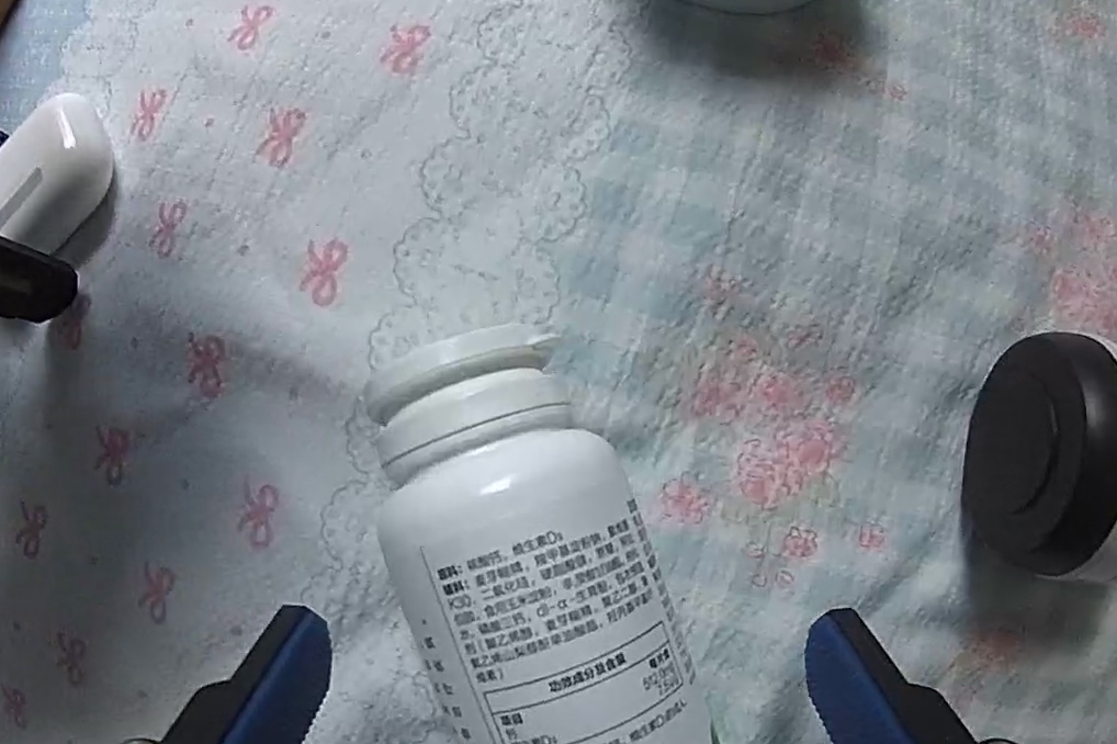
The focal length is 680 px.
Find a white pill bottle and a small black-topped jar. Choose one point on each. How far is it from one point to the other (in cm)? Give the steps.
White pill bottle: at (521, 566), depth ≈ 10.2 cm
Small black-topped jar: at (1089, 466), depth ≈ 9.7 cm
Offset across the image ≈ 10.5 cm
Depth offset = 10.2 - 9.7 = 0.5 cm
Distance = √(offset across the image² + depth offset²) = √(10.5² + 0.5²) = 10.5 cm
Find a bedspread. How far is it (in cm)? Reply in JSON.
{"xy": [387, 90], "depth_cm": 14.2}
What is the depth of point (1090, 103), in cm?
13.6
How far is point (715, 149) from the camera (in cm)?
14.1
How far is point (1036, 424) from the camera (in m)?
0.11
